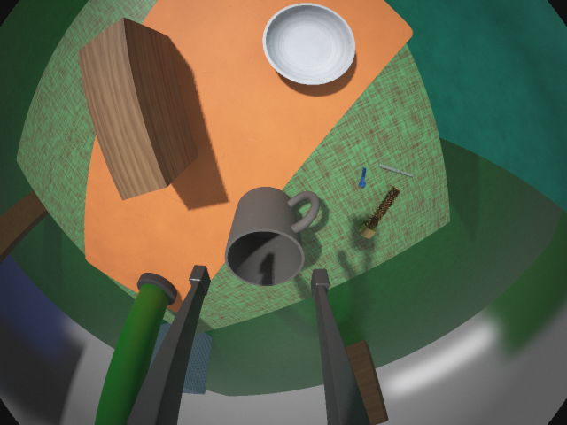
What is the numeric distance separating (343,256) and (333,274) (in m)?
0.048

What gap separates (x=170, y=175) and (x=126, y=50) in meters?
0.123

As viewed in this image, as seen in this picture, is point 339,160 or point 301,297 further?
point 301,297

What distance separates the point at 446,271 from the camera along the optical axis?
1535 millimetres

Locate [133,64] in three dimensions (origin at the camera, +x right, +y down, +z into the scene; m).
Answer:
(-0.122, -0.120, 0.110)

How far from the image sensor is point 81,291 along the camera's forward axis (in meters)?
1.511

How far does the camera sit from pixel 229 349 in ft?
6.614

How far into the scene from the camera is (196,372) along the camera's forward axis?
1.389m

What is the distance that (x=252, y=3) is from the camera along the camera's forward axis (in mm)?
151

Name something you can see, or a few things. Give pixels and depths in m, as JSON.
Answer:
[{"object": "bolt", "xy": [362, 181], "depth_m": 0.268}, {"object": "mug", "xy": [267, 248], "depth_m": 0.290}, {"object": "block", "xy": [136, 107], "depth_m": 0.126}, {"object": "bowl", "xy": [308, 43], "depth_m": 0.178}]

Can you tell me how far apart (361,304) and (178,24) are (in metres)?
1.949

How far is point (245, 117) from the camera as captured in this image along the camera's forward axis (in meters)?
0.225

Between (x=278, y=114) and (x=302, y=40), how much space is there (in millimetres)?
94

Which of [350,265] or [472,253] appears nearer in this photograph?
[350,265]

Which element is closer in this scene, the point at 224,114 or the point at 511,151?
the point at 224,114

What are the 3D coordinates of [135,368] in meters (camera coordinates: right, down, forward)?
(-0.221, 0.235, 0.198)

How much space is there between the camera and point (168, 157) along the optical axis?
172 millimetres

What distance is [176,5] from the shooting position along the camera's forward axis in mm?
138
